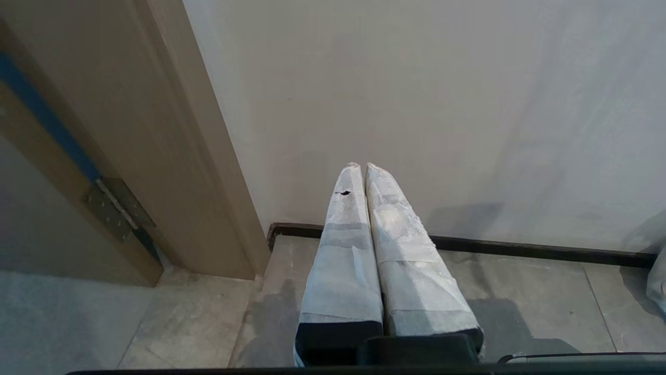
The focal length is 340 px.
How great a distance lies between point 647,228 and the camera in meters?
0.770

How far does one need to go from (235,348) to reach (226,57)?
625 millimetres

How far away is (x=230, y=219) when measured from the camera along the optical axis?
2.265 feet

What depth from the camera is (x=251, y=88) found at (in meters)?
0.644

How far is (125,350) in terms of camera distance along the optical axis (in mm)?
791

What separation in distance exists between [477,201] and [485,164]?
0.118 meters

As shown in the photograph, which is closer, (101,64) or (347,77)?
(101,64)

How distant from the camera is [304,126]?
0.694 m

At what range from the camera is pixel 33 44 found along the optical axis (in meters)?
0.458

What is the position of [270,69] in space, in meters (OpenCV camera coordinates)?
(-0.114, -0.223, 0.608)

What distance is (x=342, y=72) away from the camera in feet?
1.943

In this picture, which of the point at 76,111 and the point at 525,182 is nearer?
the point at 76,111

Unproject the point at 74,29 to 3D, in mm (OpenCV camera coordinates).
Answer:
(-330, -209, 429)

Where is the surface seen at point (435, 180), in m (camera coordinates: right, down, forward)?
(0.227, -0.029, 0.753)

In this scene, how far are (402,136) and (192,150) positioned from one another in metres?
0.391

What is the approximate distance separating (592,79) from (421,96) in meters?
0.266

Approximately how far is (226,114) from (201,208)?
0.191 meters

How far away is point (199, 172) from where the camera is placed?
1.936ft

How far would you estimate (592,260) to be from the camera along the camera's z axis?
0.867m

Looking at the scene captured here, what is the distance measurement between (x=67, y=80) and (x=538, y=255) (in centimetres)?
106.0

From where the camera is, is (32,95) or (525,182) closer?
(32,95)

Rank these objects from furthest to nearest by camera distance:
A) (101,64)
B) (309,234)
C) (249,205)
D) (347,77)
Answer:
(309,234)
(249,205)
(347,77)
(101,64)

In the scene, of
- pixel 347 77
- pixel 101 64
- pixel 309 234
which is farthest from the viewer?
pixel 309 234
